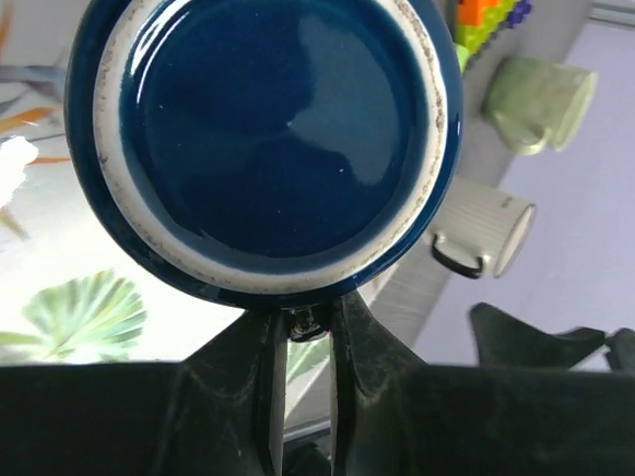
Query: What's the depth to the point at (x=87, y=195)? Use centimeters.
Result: approx. 9.2 centimeters
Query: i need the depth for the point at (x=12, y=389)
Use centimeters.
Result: approx. 3.3 centimeters
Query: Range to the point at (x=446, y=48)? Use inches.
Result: approx. 3.7 inches
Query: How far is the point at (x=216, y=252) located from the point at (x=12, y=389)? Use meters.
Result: approx. 0.068 meters
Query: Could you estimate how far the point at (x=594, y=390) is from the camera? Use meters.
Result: approx. 0.033 meters
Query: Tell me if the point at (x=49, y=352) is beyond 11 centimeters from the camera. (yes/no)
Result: yes
